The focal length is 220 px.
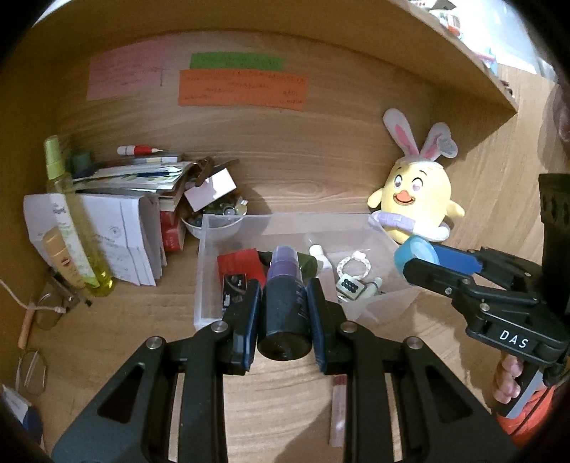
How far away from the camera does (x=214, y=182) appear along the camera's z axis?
0.975ft

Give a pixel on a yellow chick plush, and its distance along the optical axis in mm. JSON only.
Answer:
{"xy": [413, 210], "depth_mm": 346}

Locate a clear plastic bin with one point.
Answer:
(210,281)

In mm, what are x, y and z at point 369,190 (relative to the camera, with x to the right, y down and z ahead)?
(195, -91, 466)

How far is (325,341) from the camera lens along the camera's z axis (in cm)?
7.2

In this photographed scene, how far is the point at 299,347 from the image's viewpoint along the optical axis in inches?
3.40

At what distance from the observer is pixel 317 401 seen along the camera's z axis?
16.7cm

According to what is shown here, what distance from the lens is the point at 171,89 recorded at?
255 millimetres

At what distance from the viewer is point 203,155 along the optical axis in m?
0.336

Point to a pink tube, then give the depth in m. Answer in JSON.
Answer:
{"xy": [338, 409], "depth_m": 0.159}

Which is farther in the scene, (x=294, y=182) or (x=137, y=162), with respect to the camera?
(x=294, y=182)

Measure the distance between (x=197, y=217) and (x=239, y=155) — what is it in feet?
0.425

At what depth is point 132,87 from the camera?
228mm

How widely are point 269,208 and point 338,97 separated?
0.824 ft

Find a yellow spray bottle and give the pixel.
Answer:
(71,220)

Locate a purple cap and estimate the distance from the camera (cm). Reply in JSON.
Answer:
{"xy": [284, 265], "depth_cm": 13.3}

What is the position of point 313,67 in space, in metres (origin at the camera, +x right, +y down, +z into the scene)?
(0.049, -0.270, 0.289)

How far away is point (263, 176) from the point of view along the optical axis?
38.7cm

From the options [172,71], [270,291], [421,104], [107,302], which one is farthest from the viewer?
[421,104]

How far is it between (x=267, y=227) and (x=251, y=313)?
8.73 inches

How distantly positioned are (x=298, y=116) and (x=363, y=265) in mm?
273

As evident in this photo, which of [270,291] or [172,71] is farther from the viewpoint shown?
[172,71]

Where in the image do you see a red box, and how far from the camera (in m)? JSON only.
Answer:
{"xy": [242, 261], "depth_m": 0.276}
